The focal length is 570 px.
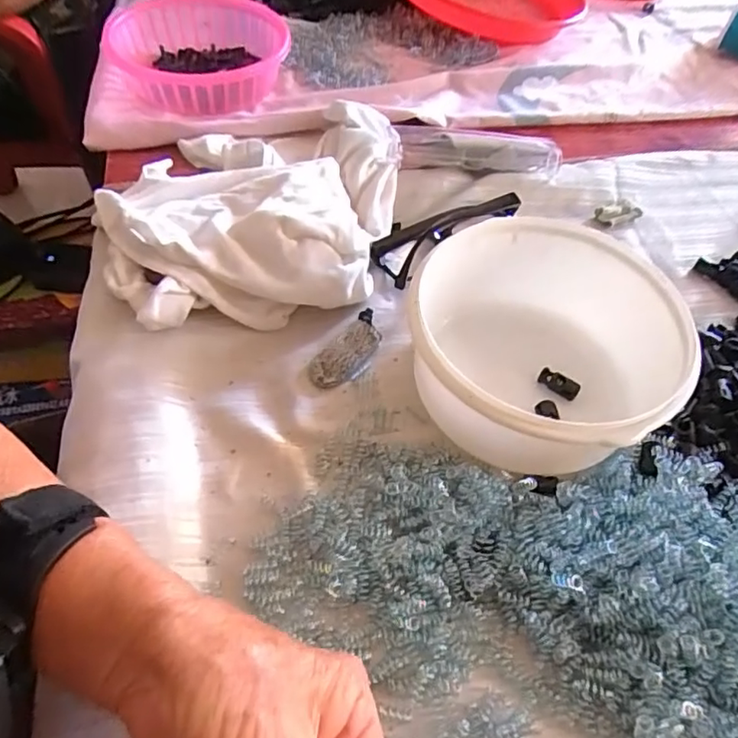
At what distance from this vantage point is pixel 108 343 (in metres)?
0.384

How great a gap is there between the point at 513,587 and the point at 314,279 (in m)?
0.222

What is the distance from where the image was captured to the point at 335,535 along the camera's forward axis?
0.990 feet

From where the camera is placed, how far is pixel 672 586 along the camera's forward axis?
0.278 meters

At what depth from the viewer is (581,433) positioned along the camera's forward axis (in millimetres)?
275

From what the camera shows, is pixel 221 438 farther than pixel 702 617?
Yes

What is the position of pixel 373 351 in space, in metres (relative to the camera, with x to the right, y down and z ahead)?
(0.003, -0.012, 0.384)

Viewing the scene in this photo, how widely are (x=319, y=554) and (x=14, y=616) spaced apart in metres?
0.138

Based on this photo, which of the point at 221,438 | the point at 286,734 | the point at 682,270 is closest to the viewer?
the point at 286,734

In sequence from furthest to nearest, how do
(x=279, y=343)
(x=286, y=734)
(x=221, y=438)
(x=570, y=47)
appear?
(x=570, y=47) → (x=279, y=343) → (x=221, y=438) → (x=286, y=734)

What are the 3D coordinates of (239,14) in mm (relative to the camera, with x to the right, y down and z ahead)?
(-140, -384, 619)

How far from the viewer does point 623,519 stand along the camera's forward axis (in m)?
0.303

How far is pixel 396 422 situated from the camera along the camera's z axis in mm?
359

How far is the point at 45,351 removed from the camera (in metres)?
0.774

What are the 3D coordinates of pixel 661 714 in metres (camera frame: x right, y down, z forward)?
(0.133, 0.157, 0.260)

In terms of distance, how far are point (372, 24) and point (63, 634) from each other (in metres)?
0.708

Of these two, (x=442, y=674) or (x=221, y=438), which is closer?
(x=442, y=674)

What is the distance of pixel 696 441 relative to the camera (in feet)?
1.105

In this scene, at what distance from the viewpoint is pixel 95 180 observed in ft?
2.043

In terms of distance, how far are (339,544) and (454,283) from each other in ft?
0.600

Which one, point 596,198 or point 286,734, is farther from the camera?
point 596,198

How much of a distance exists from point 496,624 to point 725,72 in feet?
2.270

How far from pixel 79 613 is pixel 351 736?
10.6 cm
